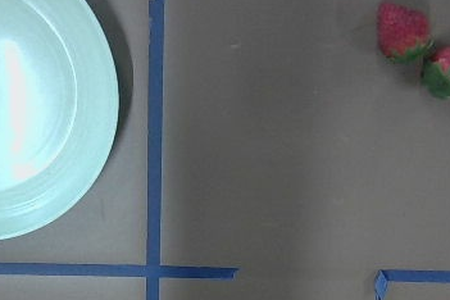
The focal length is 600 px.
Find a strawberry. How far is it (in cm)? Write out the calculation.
Pixel: (404, 35)
Edges: (404, 7), (404, 62)
Apparent span = 62 − 7 = 55 px
Actual span ≈ 3.3 cm
Distance from the camera = focal length × actual span ÷ apparent span = 600 × 3.3 ÷ 55 = 36.0 cm
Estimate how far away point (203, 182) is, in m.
0.422
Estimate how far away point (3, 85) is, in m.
0.394
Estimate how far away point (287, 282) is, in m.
0.449
